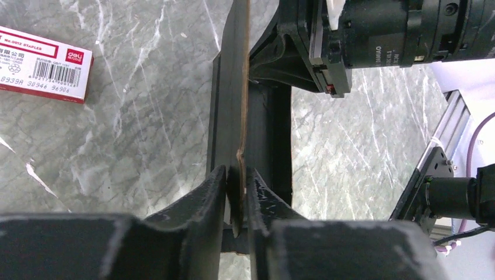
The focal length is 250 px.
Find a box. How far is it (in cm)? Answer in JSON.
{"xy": [45, 66], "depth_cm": 16.9}
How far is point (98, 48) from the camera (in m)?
0.20
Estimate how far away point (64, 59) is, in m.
0.18
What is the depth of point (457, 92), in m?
0.55
